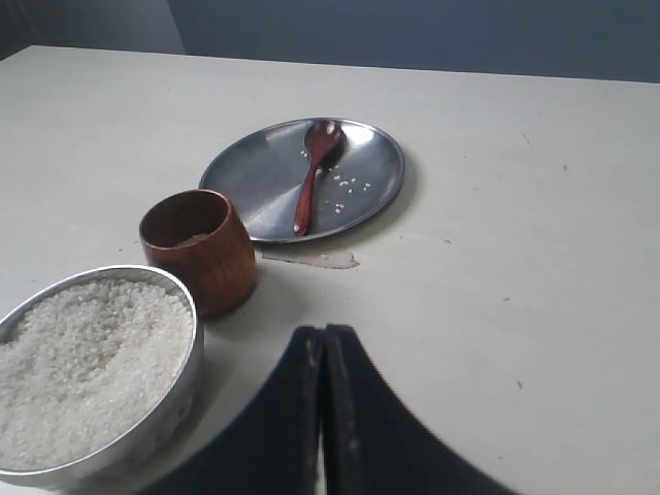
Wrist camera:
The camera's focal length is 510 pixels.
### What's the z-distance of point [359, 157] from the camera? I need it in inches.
20.0 inches or so.

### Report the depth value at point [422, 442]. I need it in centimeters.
The depth is 7.2 centimeters.

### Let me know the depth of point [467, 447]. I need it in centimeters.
28.3 centimeters or so.

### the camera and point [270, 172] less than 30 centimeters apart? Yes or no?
No.

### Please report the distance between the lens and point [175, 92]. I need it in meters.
Estimated at 0.702 meters.

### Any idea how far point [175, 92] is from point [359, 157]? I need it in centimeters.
Straight line: 33.0 centimeters.

